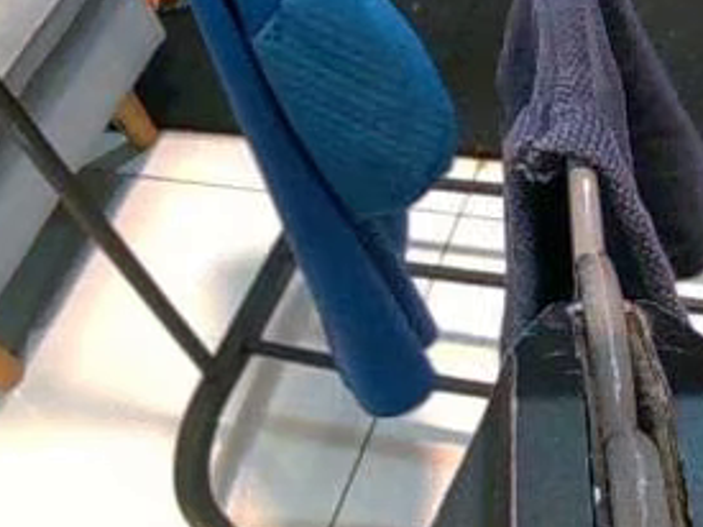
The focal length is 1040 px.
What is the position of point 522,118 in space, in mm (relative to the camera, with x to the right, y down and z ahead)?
(25, -21, 152)

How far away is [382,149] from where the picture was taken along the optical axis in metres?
0.399

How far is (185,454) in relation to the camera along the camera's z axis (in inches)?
36.19

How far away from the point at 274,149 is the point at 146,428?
74.3cm

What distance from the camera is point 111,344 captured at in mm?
1175

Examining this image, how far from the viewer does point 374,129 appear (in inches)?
15.51

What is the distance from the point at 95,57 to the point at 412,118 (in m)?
0.802

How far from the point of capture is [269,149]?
1.316 feet

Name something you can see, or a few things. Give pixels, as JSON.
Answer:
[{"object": "thin metal hanger", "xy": [599, 341]}]

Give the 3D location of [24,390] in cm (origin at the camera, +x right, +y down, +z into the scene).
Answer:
(-34.0, 13.2, 117.3)

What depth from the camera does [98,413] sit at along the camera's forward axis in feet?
3.687

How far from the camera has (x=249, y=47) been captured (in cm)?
37.0

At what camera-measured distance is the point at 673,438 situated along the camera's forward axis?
7.8 centimetres

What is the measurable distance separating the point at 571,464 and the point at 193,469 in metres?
0.875
